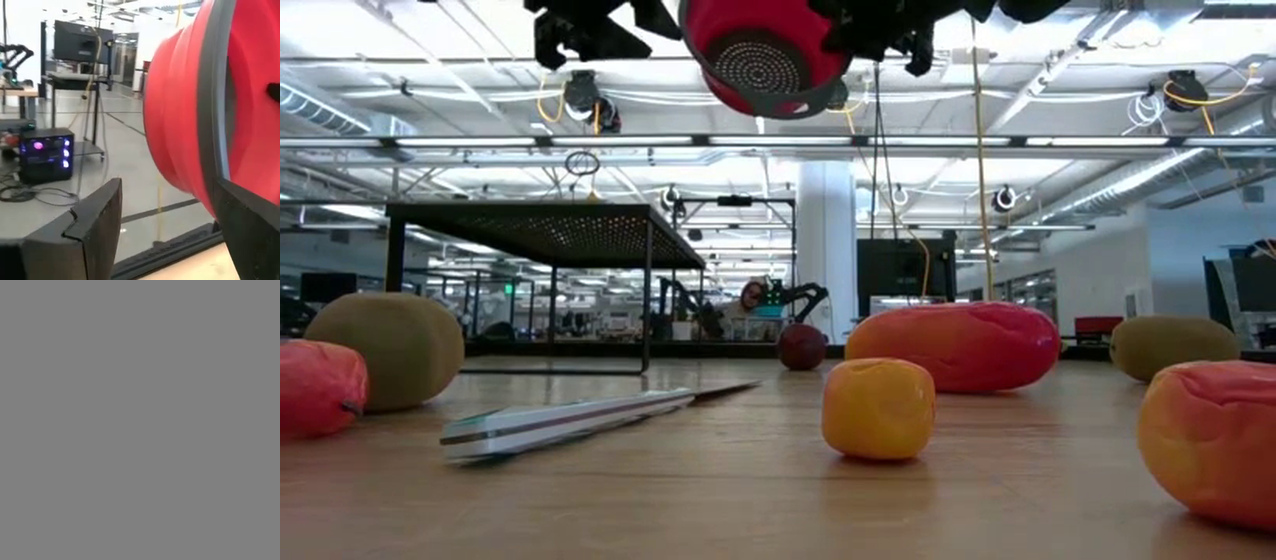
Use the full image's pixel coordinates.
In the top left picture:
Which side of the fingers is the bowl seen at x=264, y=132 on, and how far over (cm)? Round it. Right by 11 centimeters
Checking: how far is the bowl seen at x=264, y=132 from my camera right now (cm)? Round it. 24 centimeters
